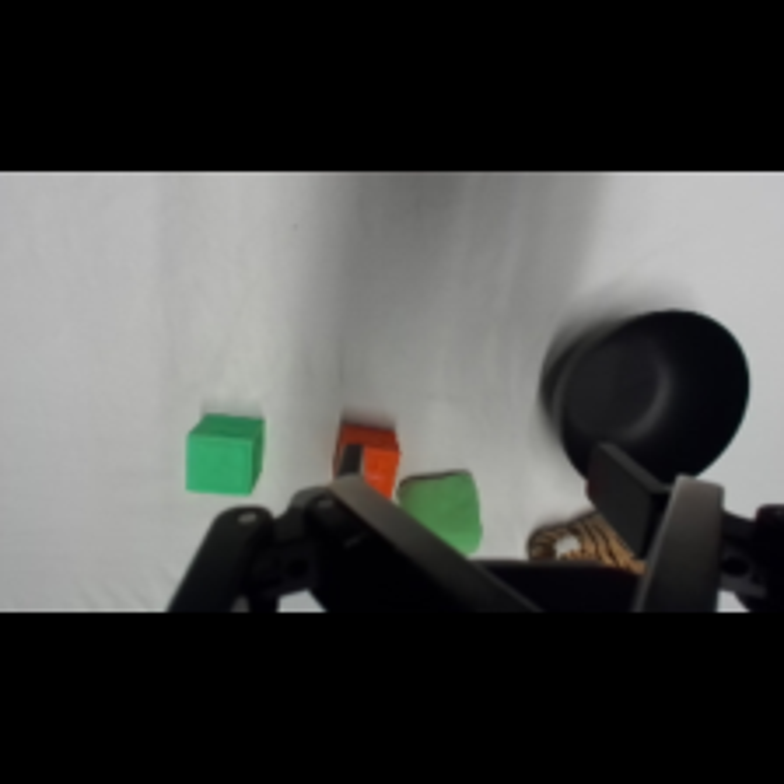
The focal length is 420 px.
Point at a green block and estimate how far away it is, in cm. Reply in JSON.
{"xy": [225, 453], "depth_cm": 36.8}
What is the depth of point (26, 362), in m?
0.382
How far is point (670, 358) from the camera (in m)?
0.421
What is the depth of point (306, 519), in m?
0.108
